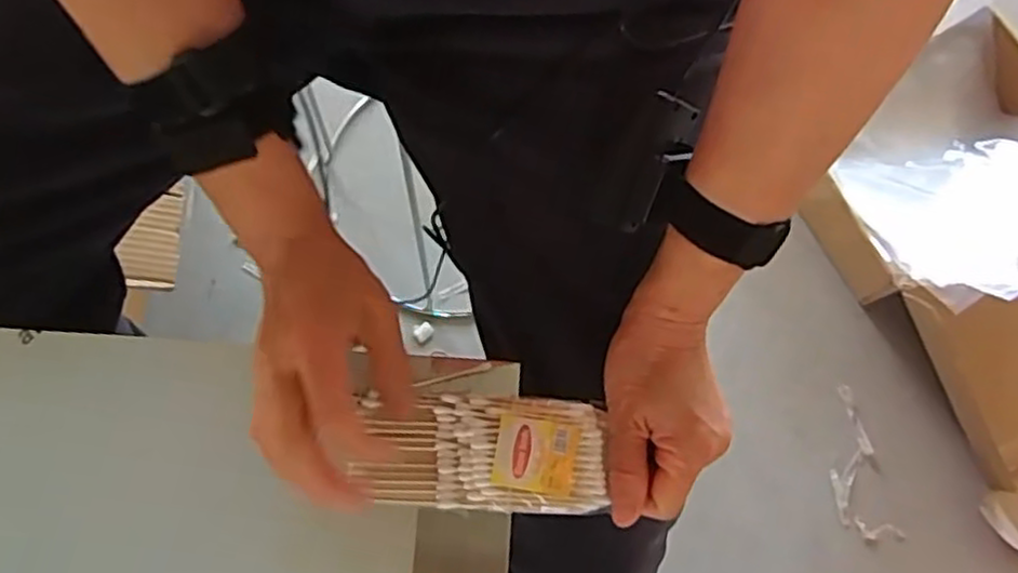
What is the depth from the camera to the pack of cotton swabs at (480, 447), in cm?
41.5
